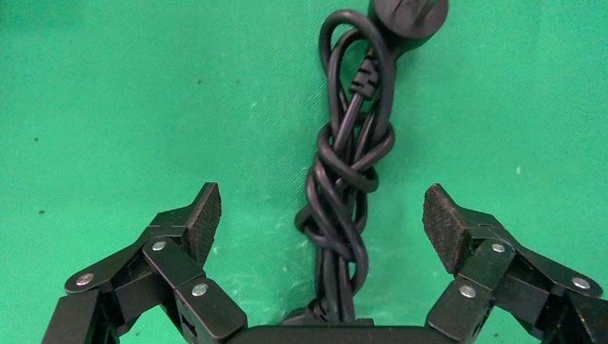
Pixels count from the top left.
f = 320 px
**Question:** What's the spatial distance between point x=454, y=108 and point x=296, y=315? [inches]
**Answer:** About 6.0 in

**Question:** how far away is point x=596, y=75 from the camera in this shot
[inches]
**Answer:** About 7.1 in

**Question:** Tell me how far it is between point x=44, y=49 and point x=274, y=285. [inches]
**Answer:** About 7.3 in

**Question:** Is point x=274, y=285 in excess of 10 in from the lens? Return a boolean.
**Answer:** False

